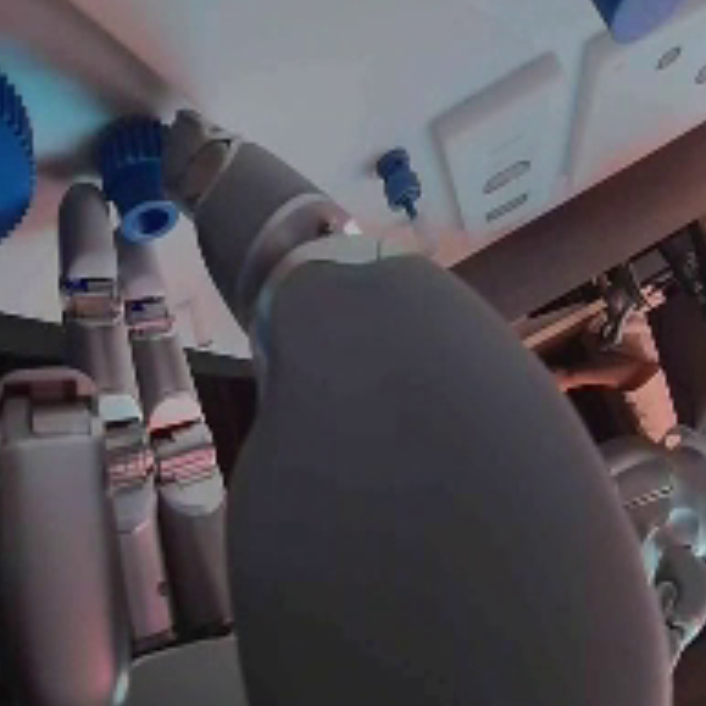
**Locate a small blue peg with one point.**
x=148, y=151

